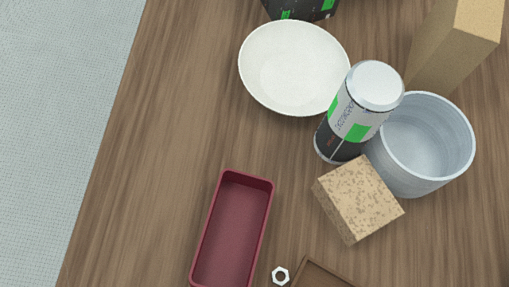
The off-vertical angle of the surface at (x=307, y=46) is 49°.
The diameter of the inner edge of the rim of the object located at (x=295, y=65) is 13 centimeters.
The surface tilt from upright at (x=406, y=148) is 90°.
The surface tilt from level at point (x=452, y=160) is 88°.
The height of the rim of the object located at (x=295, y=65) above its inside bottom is 3 centimeters.
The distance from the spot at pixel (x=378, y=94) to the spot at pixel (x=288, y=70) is 18 centimeters.
